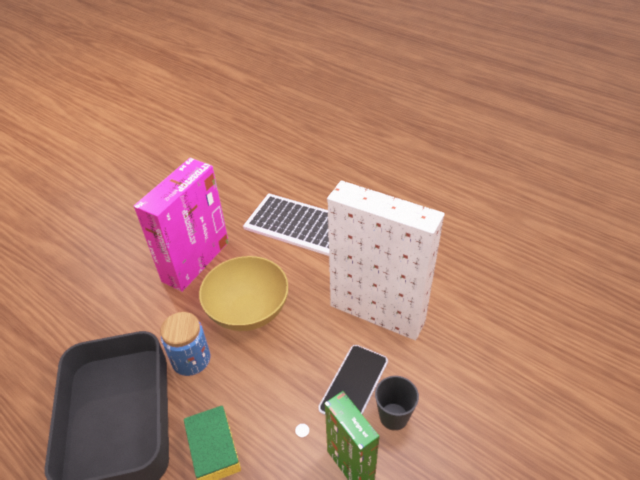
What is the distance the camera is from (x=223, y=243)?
51.72 inches

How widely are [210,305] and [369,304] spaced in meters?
0.333

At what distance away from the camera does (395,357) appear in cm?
109.6

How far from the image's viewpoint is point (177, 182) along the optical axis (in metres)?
1.133

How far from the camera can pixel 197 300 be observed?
1.212 metres

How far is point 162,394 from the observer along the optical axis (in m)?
1.007

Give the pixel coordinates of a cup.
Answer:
(396, 401)

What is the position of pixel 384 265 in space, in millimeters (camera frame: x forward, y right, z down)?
(1014, 118, 47)

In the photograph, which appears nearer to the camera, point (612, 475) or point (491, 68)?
point (612, 475)

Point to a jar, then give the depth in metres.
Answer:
(185, 343), 1.007 metres

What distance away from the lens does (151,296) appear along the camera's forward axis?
4.015ft

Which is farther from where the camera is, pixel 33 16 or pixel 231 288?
pixel 33 16

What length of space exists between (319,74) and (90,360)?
1.204 metres

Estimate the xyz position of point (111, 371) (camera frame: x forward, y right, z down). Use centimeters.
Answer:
(109.0, -41.0, 25.9)

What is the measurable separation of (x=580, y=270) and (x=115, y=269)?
3.465 ft

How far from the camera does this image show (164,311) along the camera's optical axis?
1.194 metres

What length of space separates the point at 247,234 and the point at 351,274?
0.369 meters

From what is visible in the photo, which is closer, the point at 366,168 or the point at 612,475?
the point at 612,475

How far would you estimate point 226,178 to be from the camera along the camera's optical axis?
1504 millimetres
